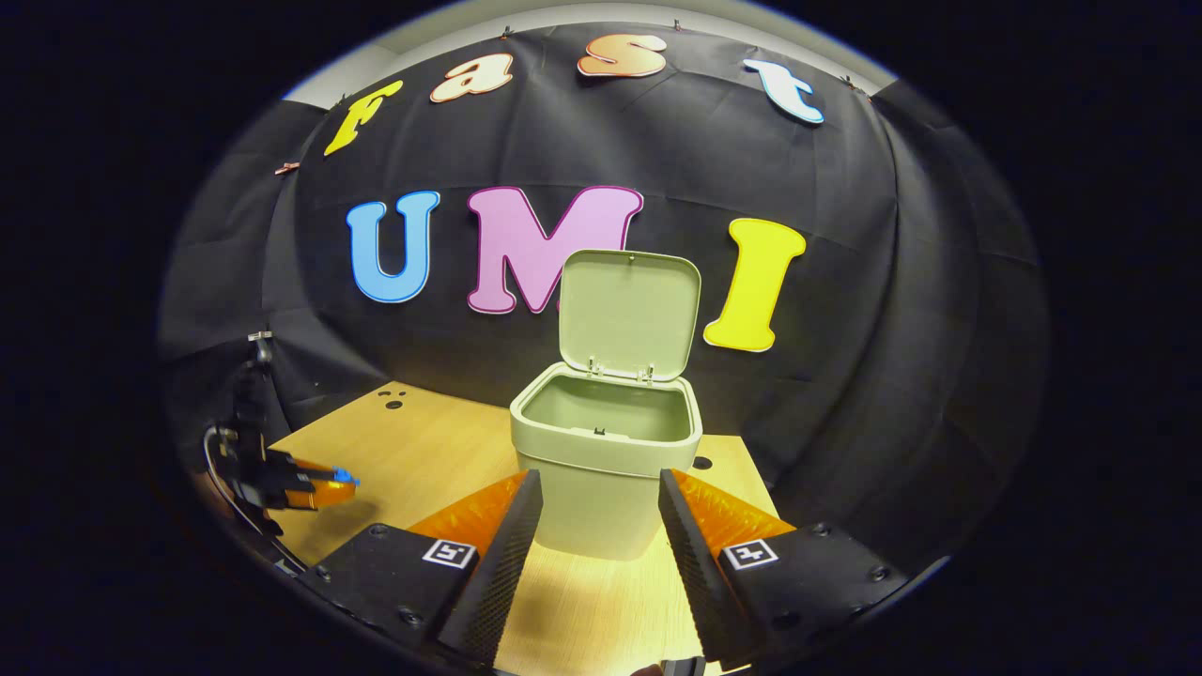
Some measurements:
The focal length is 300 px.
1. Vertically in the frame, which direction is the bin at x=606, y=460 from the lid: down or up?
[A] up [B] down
B
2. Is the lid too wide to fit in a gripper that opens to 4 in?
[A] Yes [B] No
A
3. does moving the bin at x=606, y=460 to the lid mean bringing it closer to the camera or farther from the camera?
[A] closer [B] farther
B
